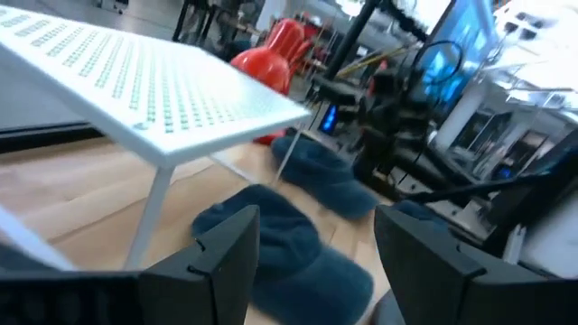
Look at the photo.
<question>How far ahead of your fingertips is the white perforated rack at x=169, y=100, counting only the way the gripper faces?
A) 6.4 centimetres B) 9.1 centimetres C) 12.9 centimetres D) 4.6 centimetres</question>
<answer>C) 12.9 centimetres</answer>
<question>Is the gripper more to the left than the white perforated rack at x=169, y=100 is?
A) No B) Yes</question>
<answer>A) No</answer>
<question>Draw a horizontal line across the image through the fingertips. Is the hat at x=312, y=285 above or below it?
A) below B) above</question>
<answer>A) below</answer>
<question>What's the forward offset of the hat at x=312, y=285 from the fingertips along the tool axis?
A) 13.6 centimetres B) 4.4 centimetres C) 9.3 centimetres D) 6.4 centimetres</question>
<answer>A) 13.6 centimetres</answer>
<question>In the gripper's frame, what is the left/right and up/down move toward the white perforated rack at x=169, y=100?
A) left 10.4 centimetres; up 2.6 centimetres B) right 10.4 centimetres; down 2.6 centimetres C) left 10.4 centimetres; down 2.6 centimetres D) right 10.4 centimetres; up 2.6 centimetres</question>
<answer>A) left 10.4 centimetres; up 2.6 centimetres</answer>
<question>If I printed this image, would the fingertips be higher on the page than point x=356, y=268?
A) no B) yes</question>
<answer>B) yes</answer>
